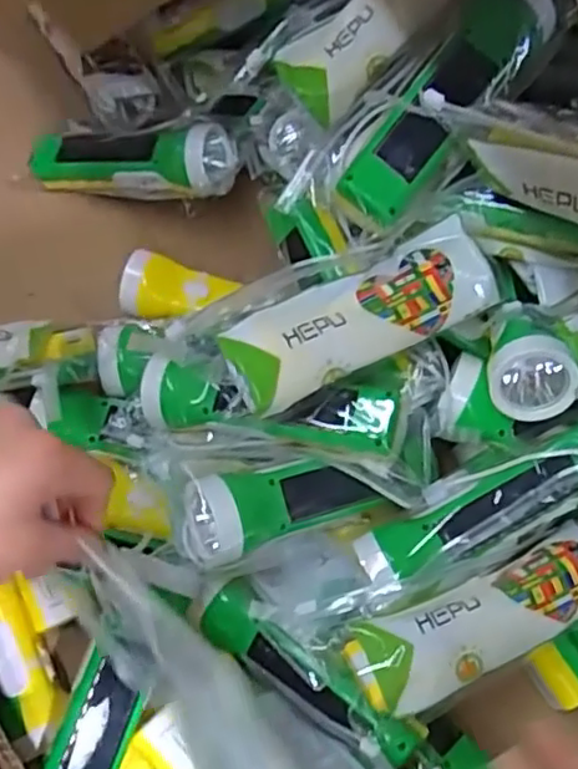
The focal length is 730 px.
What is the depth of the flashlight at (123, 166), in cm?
60.2
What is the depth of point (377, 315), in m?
0.420
